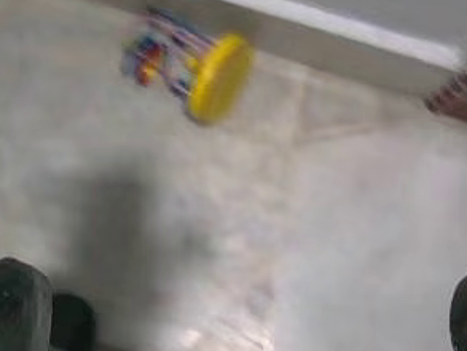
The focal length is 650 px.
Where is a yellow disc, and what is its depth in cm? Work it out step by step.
Pixel: (220, 78)
Edges: (201, 122), (238, 35)
Size in the image = √((238 - 201)² + (122 - 35)²) = 95 px
True size ≈ 8.5 cm
Distance = focal length × true size / size in the image = 650 × 8.5 / 95 = 58.2 cm
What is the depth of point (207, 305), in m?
0.63
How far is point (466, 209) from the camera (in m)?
0.65
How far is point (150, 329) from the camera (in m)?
0.63
